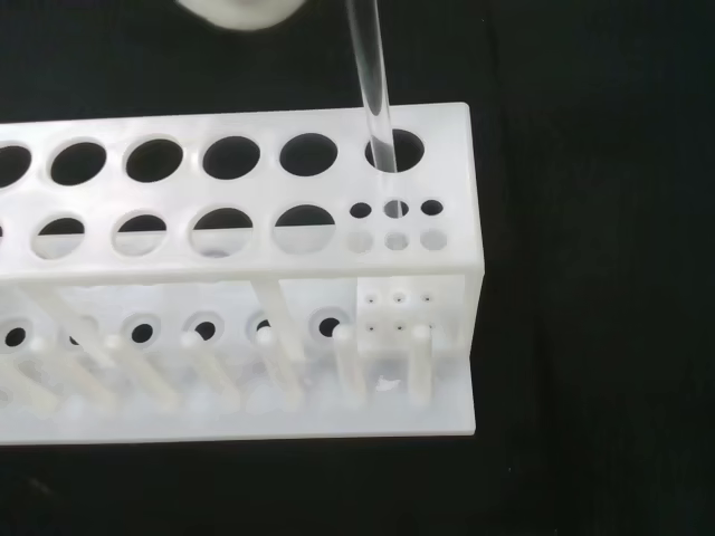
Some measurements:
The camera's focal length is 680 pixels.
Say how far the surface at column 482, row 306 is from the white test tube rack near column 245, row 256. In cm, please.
That's roughly 12.6 centimetres.
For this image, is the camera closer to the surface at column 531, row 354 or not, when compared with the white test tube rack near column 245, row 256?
no
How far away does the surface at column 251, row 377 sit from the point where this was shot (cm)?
Approximately 29.5 centimetres.
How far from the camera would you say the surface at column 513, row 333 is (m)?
That's 0.301 metres.
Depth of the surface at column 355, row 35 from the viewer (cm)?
I'd estimate 18.4 centimetres.
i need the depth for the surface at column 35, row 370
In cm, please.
I'd estimate 30.0 centimetres.
